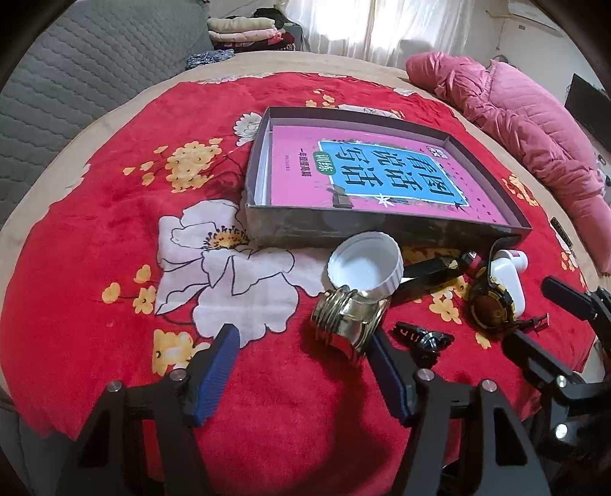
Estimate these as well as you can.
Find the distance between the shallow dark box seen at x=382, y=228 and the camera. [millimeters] The camera is separated from the shallow dark box seen at x=382, y=228 by 159 millimeters.
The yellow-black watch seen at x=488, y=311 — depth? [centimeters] In this image, the depth of the yellow-black watch seen at x=488, y=311 is roughly 13.6 centimeters.
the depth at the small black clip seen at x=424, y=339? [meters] The estimated depth of the small black clip seen at x=424, y=339 from the camera is 0.120 meters.
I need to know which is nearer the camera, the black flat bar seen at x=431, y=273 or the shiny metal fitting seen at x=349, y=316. Of the black flat bar seen at x=431, y=273 and the shiny metal fitting seen at x=349, y=316, the lower depth value goes to the shiny metal fitting.
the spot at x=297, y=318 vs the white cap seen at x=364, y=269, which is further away Comparing the white cap seen at x=364, y=269 and the spot at x=297, y=318, the more distant object is the white cap seen at x=364, y=269.
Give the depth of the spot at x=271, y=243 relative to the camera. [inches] From the viewpoint of this photo, the spot at x=271, y=243 is 6.6 inches away.
